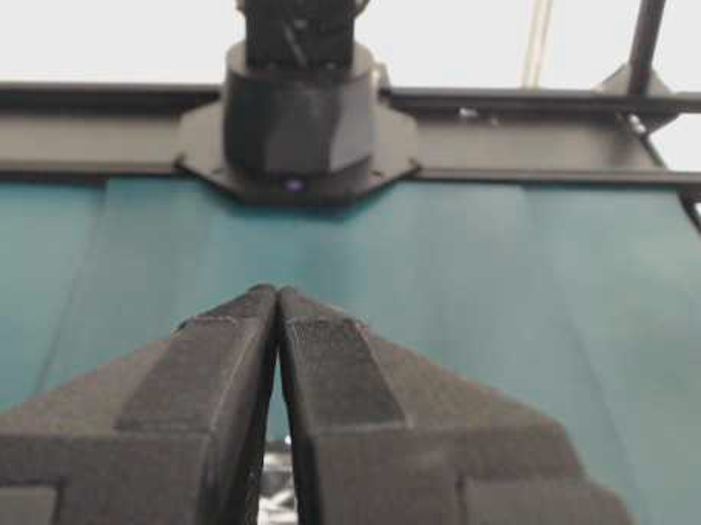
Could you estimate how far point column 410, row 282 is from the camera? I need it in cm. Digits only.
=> 64
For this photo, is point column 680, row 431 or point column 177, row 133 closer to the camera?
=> point column 680, row 431
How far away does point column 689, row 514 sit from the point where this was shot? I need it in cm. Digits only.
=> 48
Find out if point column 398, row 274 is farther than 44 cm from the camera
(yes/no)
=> Yes
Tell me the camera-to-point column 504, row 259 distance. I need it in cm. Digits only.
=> 67
